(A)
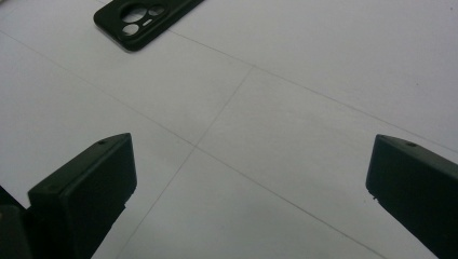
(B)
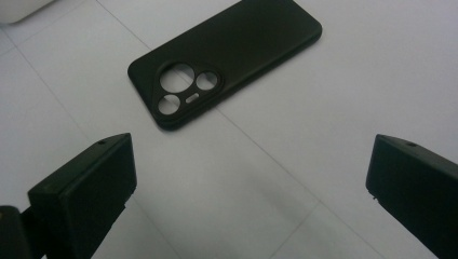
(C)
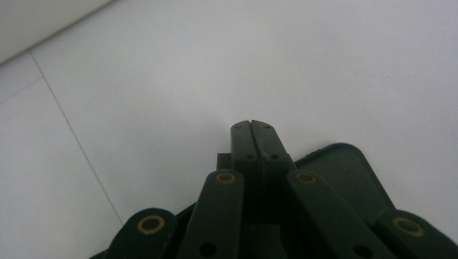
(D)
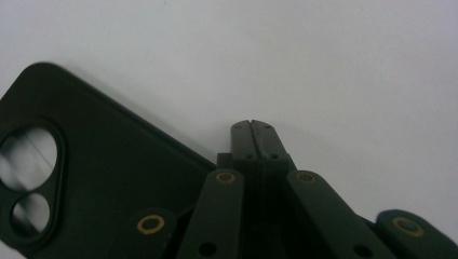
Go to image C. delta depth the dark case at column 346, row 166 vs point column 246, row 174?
Looks like 44 mm.
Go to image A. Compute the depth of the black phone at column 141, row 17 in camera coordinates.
That's 255 mm.
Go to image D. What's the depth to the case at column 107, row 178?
The depth is 93 mm.
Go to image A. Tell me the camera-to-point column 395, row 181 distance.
About 79 mm from the camera.
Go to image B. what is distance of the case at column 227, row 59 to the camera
The depth is 198 mm.
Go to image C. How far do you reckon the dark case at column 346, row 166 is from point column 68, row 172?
Roughly 158 mm in a straight line.
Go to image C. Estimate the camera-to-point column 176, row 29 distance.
Roughly 154 mm.
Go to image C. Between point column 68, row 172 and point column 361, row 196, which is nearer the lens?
Point column 361, row 196 is the nearer one.
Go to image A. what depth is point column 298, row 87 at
That's 203 mm.
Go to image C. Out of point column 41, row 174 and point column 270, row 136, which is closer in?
Point column 270, row 136 is closest.
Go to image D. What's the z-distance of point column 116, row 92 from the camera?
121 mm, roughly.
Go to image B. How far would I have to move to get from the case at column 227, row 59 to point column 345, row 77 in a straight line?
My estimate is 99 mm.
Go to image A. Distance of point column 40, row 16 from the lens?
It's roughly 278 mm from the lens.
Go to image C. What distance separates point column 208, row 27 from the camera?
Point column 208, row 27 sits about 154 mm away.
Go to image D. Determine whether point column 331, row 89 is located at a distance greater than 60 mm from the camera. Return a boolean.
true
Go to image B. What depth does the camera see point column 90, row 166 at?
67 mm.
